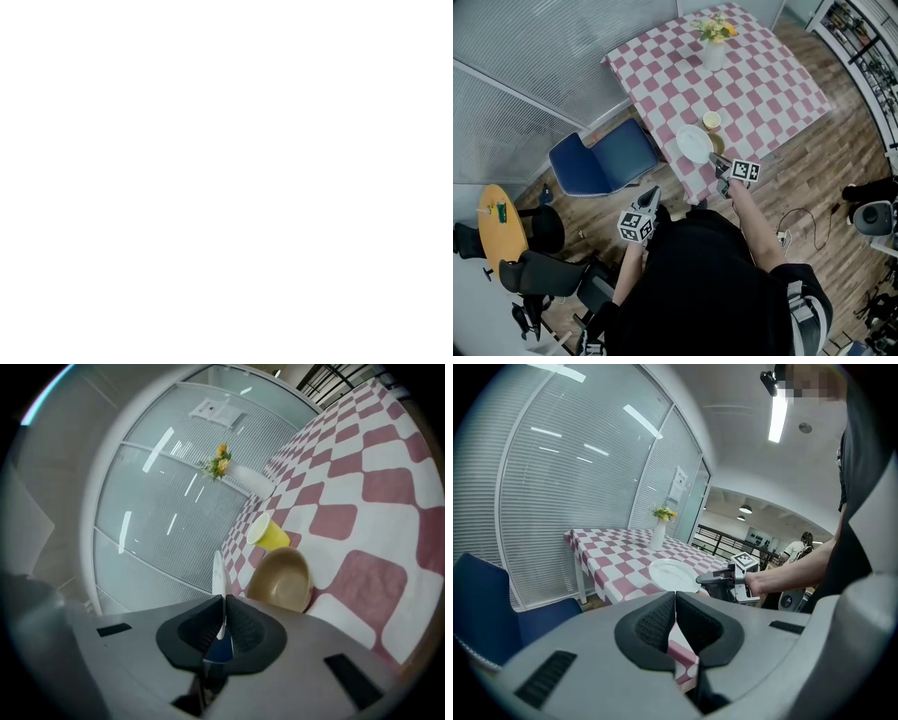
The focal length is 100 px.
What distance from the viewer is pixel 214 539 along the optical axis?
1045mm

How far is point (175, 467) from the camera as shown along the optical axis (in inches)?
33.21

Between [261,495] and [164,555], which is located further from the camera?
[164,555]

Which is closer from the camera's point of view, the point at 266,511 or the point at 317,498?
the point at 317,498

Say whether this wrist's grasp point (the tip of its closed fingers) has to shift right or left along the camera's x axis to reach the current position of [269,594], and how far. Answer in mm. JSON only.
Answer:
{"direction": "right", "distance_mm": 100}

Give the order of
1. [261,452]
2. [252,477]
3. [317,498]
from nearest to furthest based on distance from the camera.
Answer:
[317,498] < [252,477] < [261,452]

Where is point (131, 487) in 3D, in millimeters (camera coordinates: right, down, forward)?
(-1011, -606, 850)

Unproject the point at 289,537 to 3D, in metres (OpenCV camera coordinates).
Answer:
(0.170, -0.016, 0.249)

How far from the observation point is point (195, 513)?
972 millimetres

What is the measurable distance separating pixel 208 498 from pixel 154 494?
0.56 metres

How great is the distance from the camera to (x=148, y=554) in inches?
40.98

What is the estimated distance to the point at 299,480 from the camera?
0.30 metres

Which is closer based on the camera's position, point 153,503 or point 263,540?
point 263,540

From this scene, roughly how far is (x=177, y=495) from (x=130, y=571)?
1.14 m

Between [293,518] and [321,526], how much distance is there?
10.4cm

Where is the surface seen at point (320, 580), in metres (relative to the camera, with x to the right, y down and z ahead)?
(0.154, 0.060, 0.130)

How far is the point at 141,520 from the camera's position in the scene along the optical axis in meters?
0.95

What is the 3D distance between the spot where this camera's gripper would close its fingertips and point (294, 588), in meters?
0.15

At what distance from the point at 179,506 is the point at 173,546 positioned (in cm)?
41.4

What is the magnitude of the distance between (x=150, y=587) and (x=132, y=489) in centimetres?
119.5

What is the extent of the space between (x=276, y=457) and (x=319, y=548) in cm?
92.3

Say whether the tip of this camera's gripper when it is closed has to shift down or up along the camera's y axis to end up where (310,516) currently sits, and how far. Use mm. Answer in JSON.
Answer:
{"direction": "up", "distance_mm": 118}

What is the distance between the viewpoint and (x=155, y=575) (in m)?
1.11

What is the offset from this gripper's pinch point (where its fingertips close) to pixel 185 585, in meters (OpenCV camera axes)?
(-0.447, 0.451, 1.051)

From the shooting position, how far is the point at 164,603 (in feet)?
3.98

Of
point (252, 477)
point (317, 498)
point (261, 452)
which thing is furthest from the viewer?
point (261, 452)

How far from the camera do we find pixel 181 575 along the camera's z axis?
1.12 m
